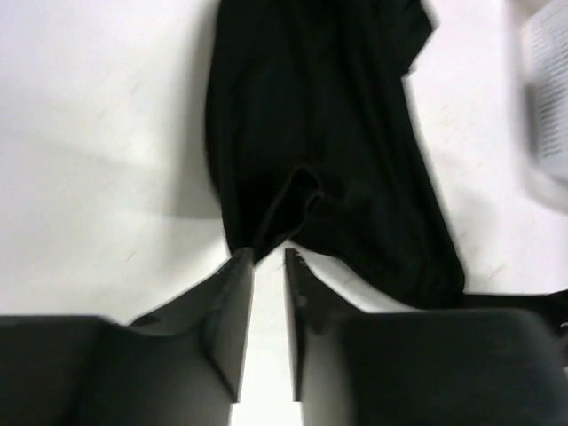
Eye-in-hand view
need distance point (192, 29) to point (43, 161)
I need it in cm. My estimate is 14cm.
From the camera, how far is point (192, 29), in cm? Estimated at 26cm.
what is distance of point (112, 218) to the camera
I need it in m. It's 0.21m away.
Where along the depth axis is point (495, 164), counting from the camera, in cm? Maybe 49cm.
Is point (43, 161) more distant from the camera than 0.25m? No.
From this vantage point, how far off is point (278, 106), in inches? About 11in from the camera.
